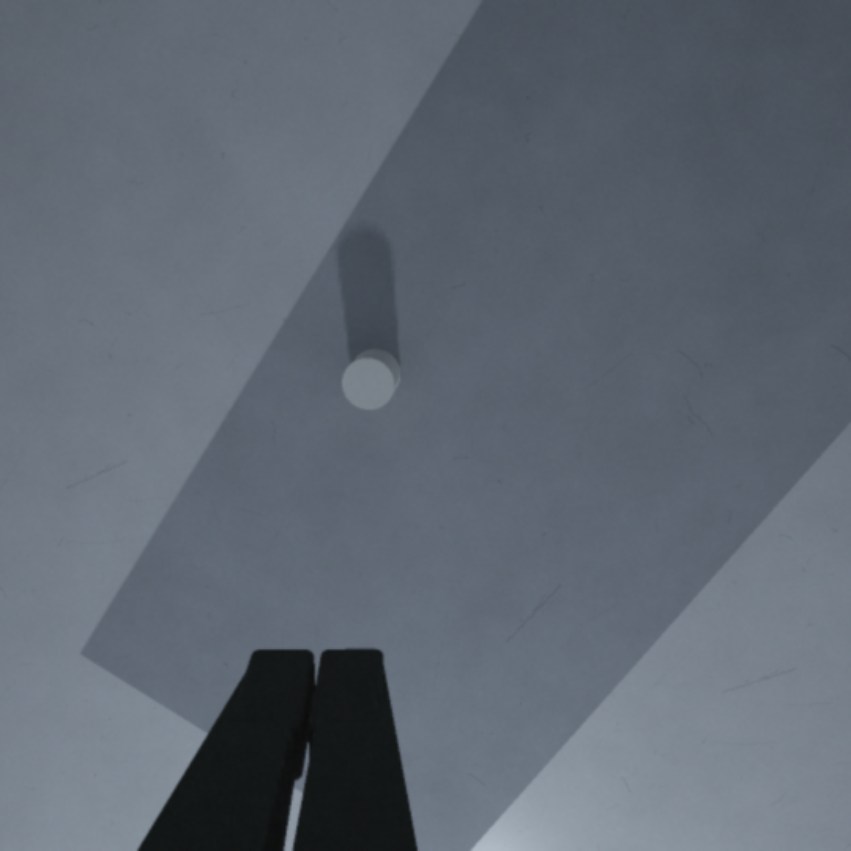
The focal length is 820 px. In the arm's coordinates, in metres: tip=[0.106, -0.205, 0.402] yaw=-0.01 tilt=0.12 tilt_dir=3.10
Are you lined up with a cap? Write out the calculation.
Cap: pixel (371, 379)
Going straight down, the gripper lands at: (457, 317)
Offset right in the image ~ -0.039 m
Offset up in the image ~ -0.025 m
Image right, in the arm's axes = (cos(yaw), sin(yaw)) = (cos(-0.01), sin(-0.01)) = (1.000, -0.010)
Image up, in the arm's axes = (-sin(yaw), cos(yaw)) = (0.010, 1.000)
Move = offset right * image right + offset up * image up = -0.039 * (1.000, -0.010) + (-0.025) * (0.010, 1.000) = (-0.039, -0.025) m
Target = tip + move = (0.106, -0.205) + (-0.039, -0.025) = (0.067, -0.230) m
Length of the move = sqrt((-0.039)**2 + (-0.025)**2) = 0.046 m
Lined up (within 0.02 m)? 0.046 >= 0.02, so no
